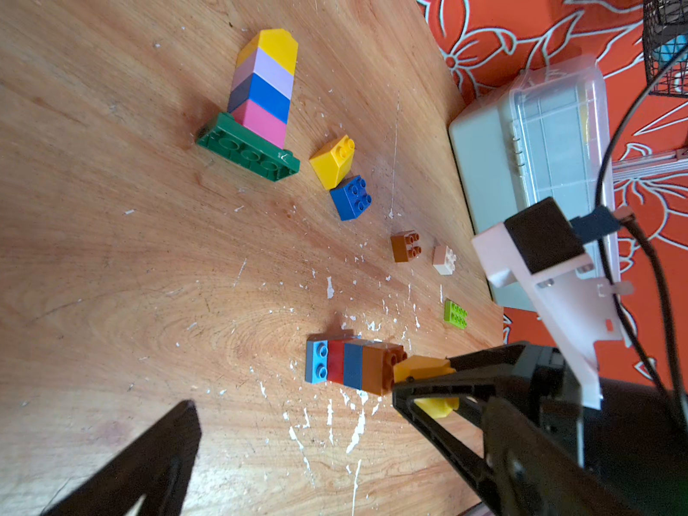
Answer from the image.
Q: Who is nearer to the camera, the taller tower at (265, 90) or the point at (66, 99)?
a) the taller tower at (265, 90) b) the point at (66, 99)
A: b)
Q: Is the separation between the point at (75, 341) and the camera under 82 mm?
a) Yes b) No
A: b)
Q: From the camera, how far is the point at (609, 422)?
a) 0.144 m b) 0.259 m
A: a)
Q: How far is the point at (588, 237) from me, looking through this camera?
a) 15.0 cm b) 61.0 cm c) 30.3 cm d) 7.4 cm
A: a)
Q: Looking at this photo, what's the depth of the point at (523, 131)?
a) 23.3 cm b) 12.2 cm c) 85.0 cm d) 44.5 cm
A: d)
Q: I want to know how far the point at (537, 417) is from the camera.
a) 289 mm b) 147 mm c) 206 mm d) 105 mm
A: b)
